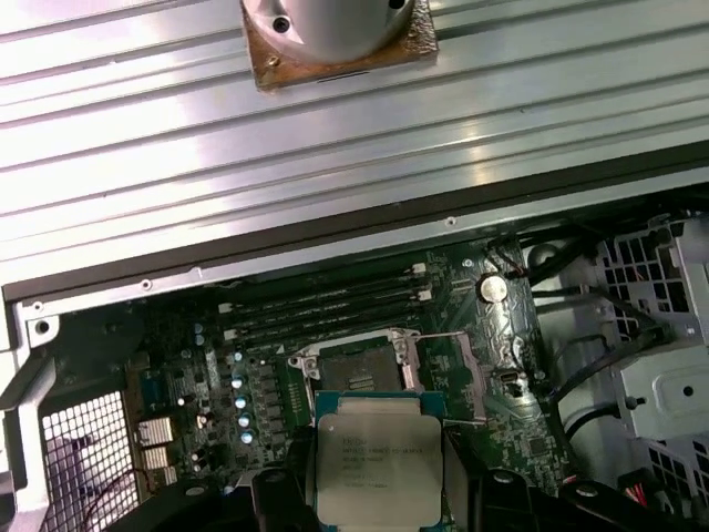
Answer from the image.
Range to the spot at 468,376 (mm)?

334 mm.

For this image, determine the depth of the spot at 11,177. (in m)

0.373 m.

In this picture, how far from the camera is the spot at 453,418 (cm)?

33.2 cm.

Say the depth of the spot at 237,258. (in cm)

19.3 cm.

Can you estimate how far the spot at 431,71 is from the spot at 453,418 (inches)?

11.3 in.

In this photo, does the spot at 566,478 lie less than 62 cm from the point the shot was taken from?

Yes.

